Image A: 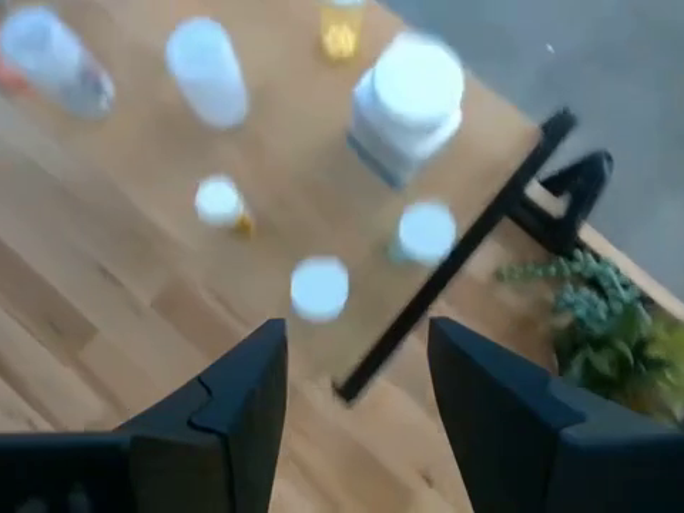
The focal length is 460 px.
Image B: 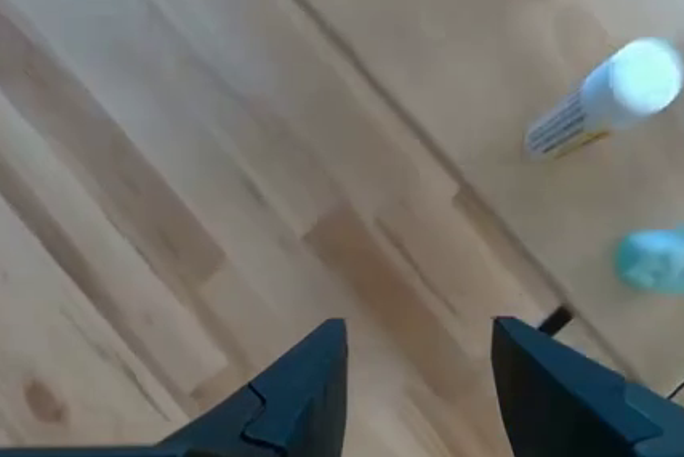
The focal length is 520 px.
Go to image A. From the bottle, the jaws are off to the right as seen in the photo.
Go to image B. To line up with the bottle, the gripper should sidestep right.
